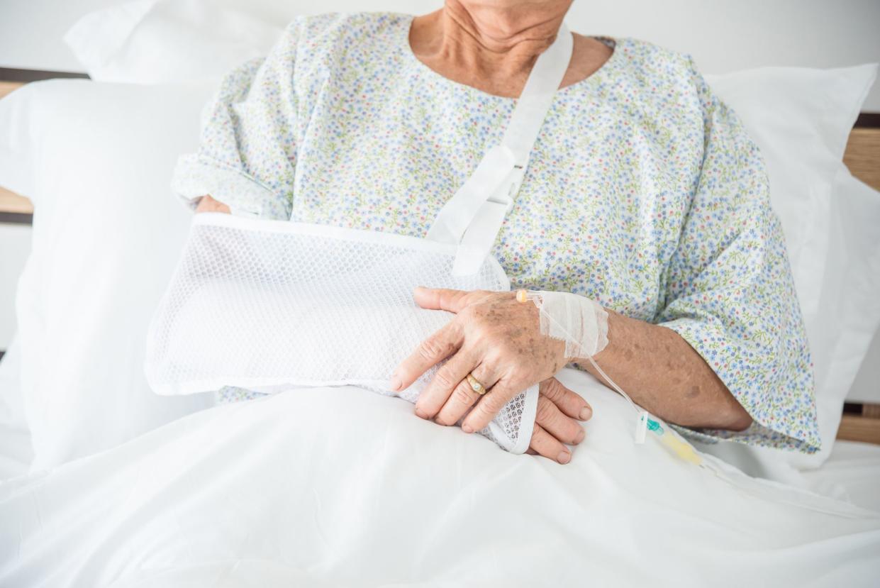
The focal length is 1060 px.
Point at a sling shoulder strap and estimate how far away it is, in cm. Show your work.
Position in the image: (500, 167)
Edges: (453, 274), (569, 32)
Size in the image = sqrt((569 - 453)^2 + (274 - 32)^2) = 268 px
Actual size: about 24.9 cm
Depth = focal length * actual size / size in the image = 1060 * 24.9 / 268 = 98.5 cm
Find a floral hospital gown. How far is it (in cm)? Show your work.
Position in the image: (574, 208)
Edges: (227, 76), (791, 282)
Size in the image = sqrt((791 - 227)^2 + (282 - 76)^2) = 600 px
Actual size: about 57.0 cm
Depth = focal length * actual size / size in the image = 1060 * 57.0 / 600 = 100.7 cm
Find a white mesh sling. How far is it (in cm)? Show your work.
Position in the image: (342, 286)
Edges: (149, 378), (561, 82)
Size in the image = sqrt((561 - 149)^2 + (378 - 82)^2) = 507 px
Actual size: about 44.6 cm
Depth = focal length * actual size / size in the image = 1060 * 44.6 / 507 = 93.2 cm
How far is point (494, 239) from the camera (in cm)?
96.3
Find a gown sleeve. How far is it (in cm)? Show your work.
Position in the image: (742, 289)
Edges: (692, 62), (773, 445)
Size in the image = sqrt((773 - 692)^2 + (445 - 62)^2) = 391 px
Actual size: about 36.6 cm
Depth = focal length * actual size / size in the image = 1060 * 36.6 / 391 = 99.2 cm
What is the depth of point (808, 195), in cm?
114.0
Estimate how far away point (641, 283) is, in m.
1.000
